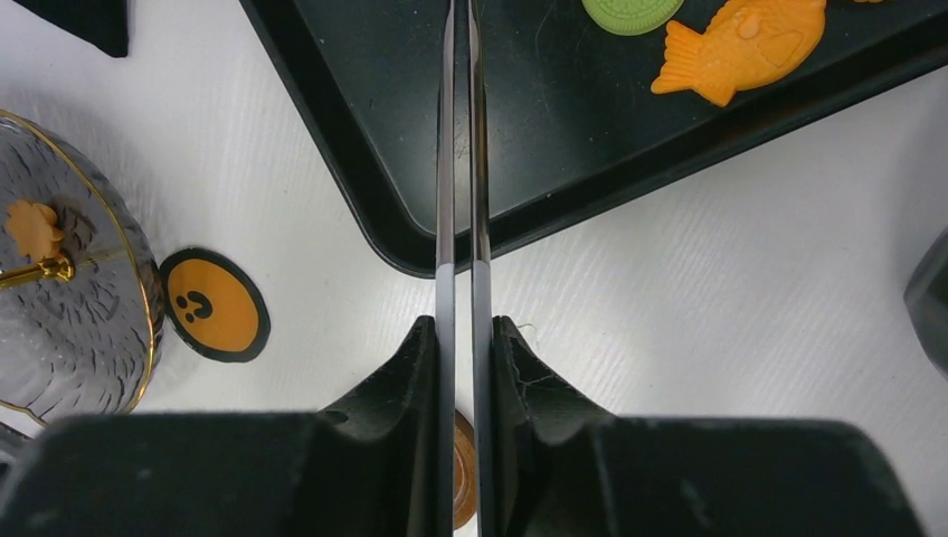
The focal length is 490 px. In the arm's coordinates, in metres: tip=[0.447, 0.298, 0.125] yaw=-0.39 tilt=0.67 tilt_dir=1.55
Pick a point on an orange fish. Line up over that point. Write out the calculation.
Orange fish: at (743, 45)
Where the gripper would land: (528, 247)
Offset right in the image ≈ 0.086 m
Offset up in the image ≈ 0.091 m
Image right, in the arm's axes = (cos(yaw), sin(yaw)) = (cos(-0.39), sin(-0.39)) = (0.925, -0.380)
Image up, in the arm's axes = (-sin(yaw), cos(yaw)) = (0.380, 0.925)
Move = offset right × image right + offset up × image up = 0.086 × (0.925, -0.380) + 0.091 × (0.380, 0.925) = (0.114, 0.051) m
Target = tip + move = (0.447, 0.298) + (0.114, 0.051) = (0.561, 0.349) m
Length of the move = √(0.114² + 0.051²) = 0.125 m
Already lined up (within 0.02 m)? 0.125 ≥ 0.02, so no
